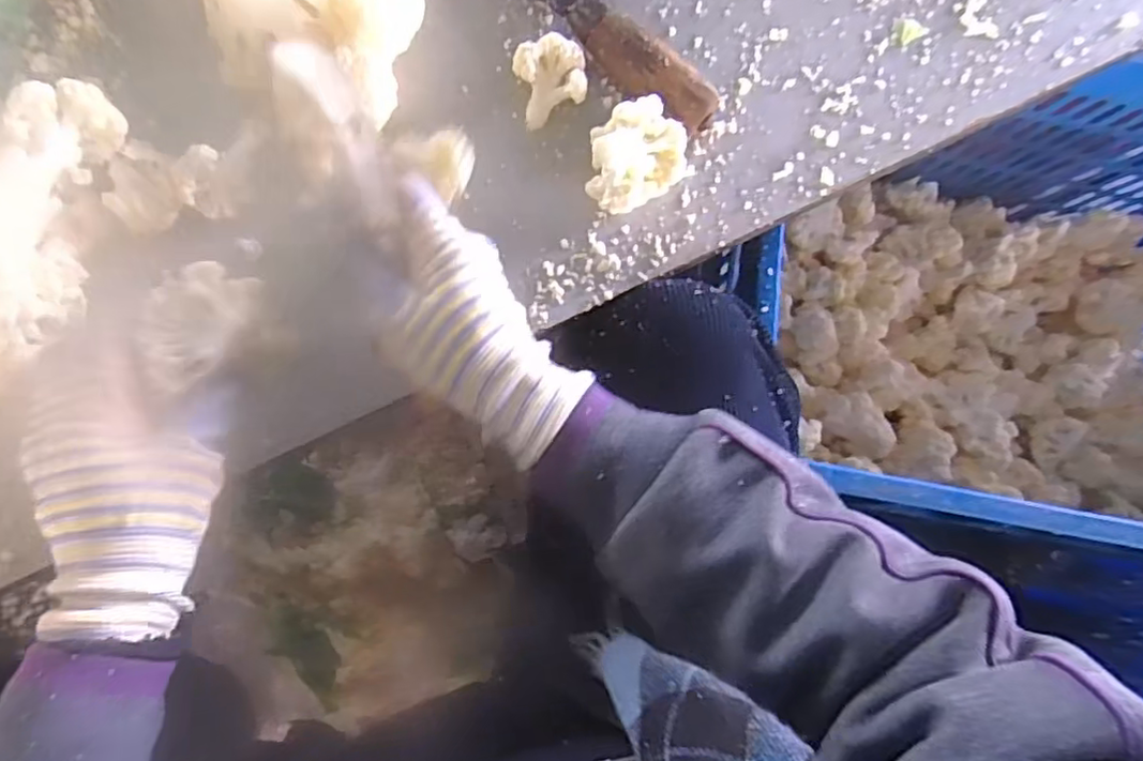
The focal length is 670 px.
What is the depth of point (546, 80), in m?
0.377
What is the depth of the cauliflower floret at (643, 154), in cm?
37.9
